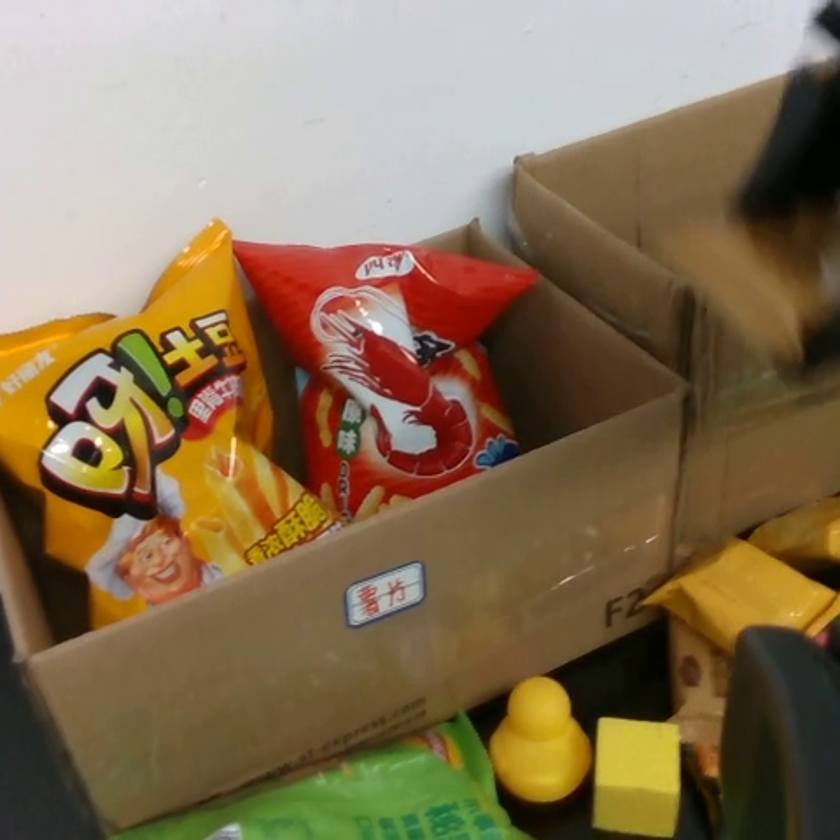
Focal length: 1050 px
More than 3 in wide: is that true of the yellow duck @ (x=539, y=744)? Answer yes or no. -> No
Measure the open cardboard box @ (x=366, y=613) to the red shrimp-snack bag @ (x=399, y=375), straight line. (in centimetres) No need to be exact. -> Approx. 14 cm
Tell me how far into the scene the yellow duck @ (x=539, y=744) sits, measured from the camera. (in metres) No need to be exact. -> Approx. 0.50 m
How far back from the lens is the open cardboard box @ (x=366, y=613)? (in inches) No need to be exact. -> Approx. 18 in
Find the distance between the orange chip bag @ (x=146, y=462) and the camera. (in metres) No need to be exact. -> Approx. 0.51 m
